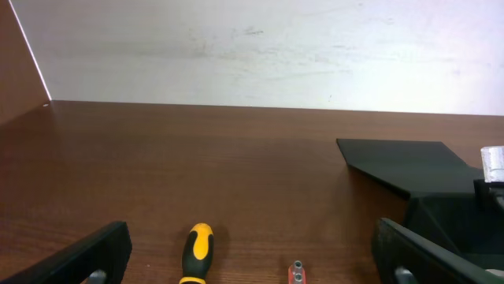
Operator: Determine the lateral and vertical displacement of the end effector required to align it with the yellow-and-black screwdriver near 198,248 in the gripper frame. (in cm) Roughly is fine. Answer in a sentence.
Robot: You point straight at the yellow-and-black screwdriver near 198,248 after moving 5 cm to the left and 13 cm down.
Operator: What forward advance puts the fingertips level with the yellow-and-black screwdriver near 198,248 in cm? Roughly is fine. Answer in a sentence.
Robot: Measured along the approach axis, the fingertips are short of the yellow-and-black screwdriver near 198,248 by 11 cm.
